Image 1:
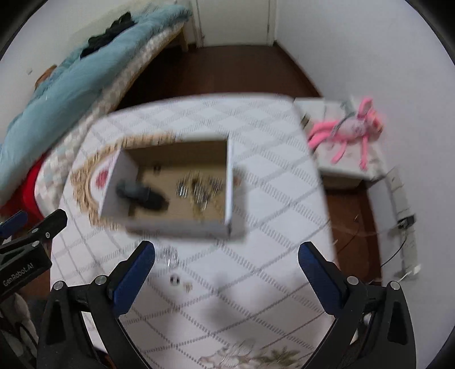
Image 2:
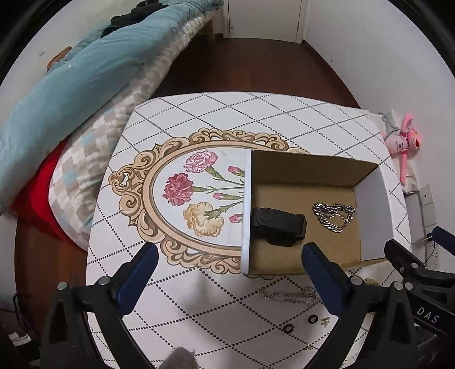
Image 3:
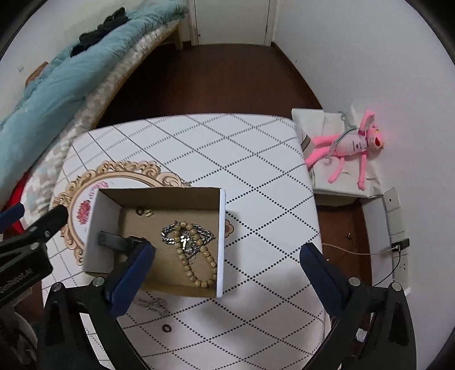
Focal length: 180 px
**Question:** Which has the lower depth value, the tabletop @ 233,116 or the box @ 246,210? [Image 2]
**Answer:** the box

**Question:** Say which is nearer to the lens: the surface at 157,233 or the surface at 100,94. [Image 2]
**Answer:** the surface at 157,233

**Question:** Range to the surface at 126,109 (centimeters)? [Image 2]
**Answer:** 33.1 cm

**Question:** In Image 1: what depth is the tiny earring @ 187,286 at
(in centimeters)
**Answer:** 21.7 cm

